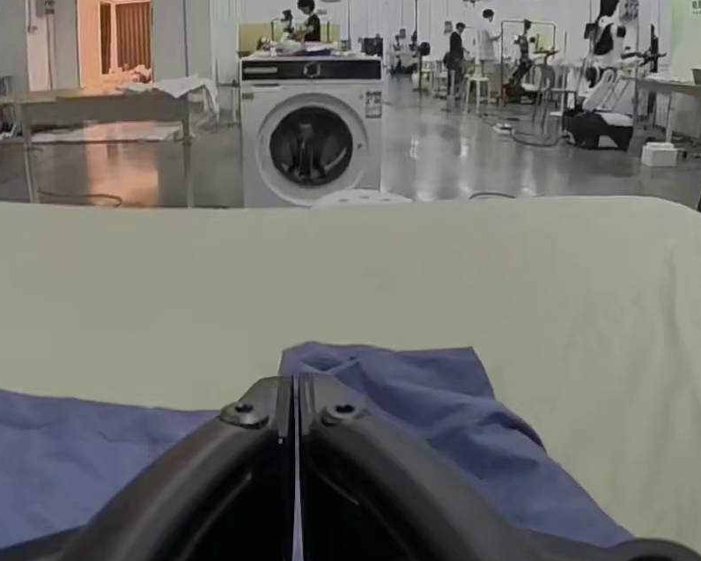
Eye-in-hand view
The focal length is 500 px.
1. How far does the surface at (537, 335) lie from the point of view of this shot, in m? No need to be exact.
0.53
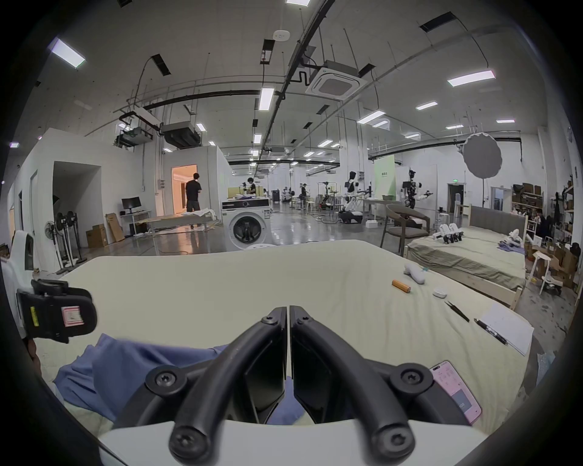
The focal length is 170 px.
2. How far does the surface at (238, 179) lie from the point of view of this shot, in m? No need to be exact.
7.48
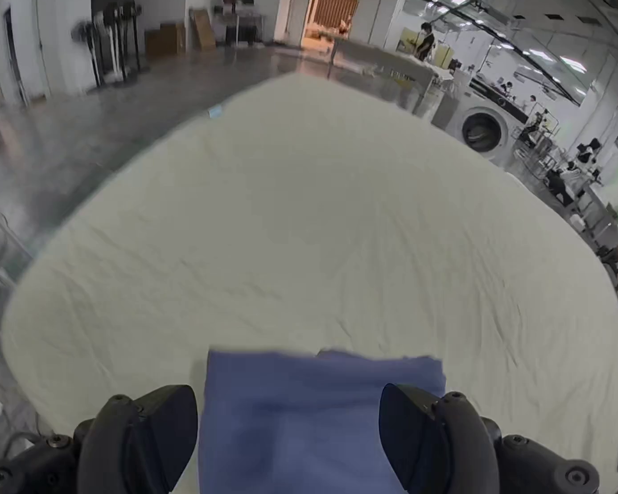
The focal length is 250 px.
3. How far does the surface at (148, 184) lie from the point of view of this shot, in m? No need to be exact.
0.34
